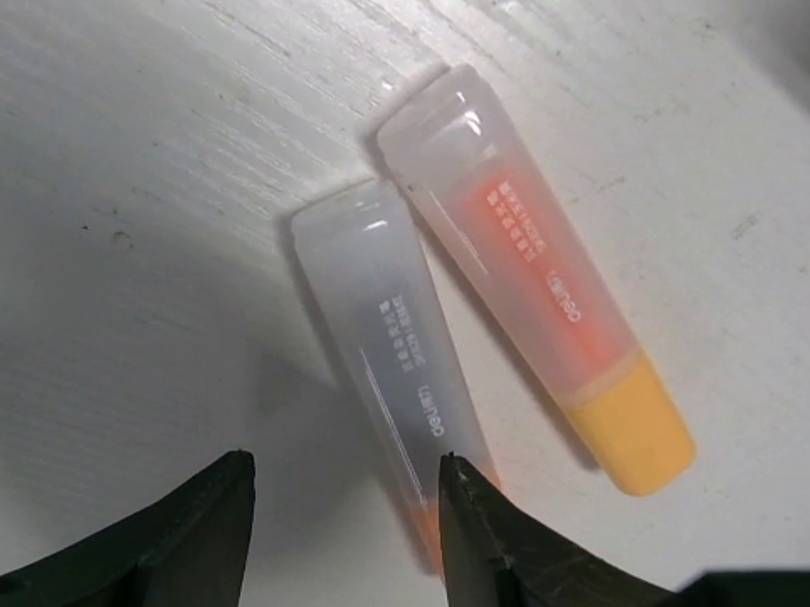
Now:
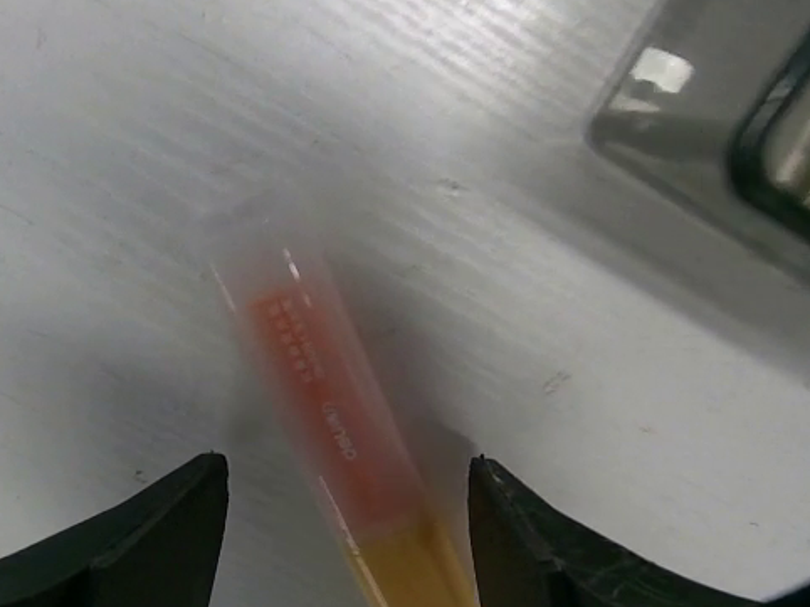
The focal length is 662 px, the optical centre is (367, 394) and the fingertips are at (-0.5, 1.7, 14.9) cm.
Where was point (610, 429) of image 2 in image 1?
[775, 270]
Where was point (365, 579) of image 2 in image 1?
[585, 427]
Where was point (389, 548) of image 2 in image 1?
[615, 392]
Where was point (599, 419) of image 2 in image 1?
[769, 261]
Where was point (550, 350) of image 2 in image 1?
[747, 195]
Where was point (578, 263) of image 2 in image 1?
[790, 108]
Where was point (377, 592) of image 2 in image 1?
[598, 435]
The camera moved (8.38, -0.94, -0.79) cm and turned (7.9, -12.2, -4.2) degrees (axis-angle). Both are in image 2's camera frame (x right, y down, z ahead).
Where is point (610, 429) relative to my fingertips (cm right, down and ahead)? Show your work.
Match in image 1: (775, 270)
Lens distortion: small
Without the rotation = (775, 270) rotated by (-7.9, 12.2, 4.2) degrees = (1001, 390)
Parallax in x = 1001 - 610 = 391 px
Pixels from centre = 1001 - 367 = 634 px
Depth = (focal length * move right - pixels from centre * move ahead) / parallax = (662 * 8.38 - 634 * (-0.79)) / 391 = (5547.56 - (-500.86)) / 391 = 6048.42 / 391 = 15.5 cm
Right of the camera = (x - centre x) * depth / focal length = (610 - 367) * 15.5 / 662 = 5.7 cm
Down from the camera = (y - centre y) * depth / focal length = (429 - 394) * 15.5 / 662 = 0.8 cm
Offset = (right, down, depth) - fingertips = (5.7, 0.8, 15.5) - (-0.5, 1.7, 14.9) = (6.2, -0.9, 0.6) cm
Between the fingers? no
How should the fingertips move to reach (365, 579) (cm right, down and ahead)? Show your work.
Match in image 1: (585, 427)
Lens distortion: small
Without the rotation = (585, 427) rotated by (-7.9, 12.2, 4.2) degrees = (755, 552)
Parallax in x = 755 - 365 = 390 px
Pixels from centre = 755 - 367 = 388 px
Depth = (focal length * move right - pixels from centre * move ahead) / parallax = (662 * 8.38 - 388 * (-0.79)) / 390 = (5547.56 - (-306.52)) / 390 = 5854.08 / 390 = 15.0 cm
Right of the camera = (x - centre x) * depth / focal length = (365 - 367) * 15.0 / 662 = 0.0 cm
Down from the camera = (y - centre y) * depth / focal length = (579 - 394) * 15.0 / 662 = 4.2 cm
Offset = (right, down, depth) - fingertips = (0.0, 4.2, 15.0) - (-0.5, 1.7, 14.9) = (0.5, 2.5, 0.1) cm
Between the fingers? maybe
